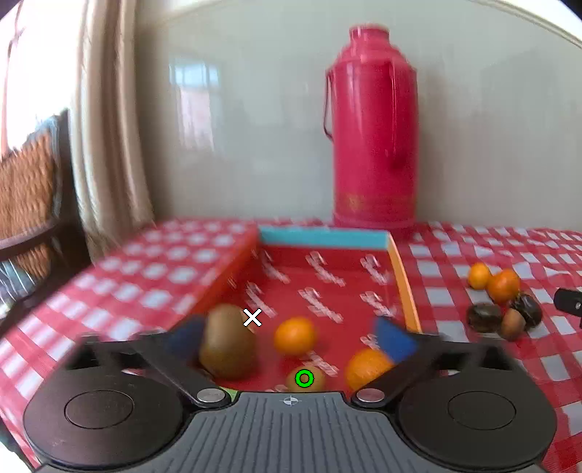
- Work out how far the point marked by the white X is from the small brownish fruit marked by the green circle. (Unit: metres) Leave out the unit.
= 0.114
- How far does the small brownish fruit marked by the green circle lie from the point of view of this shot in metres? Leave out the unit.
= 0.170
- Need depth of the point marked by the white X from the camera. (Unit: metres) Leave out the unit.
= 0.271
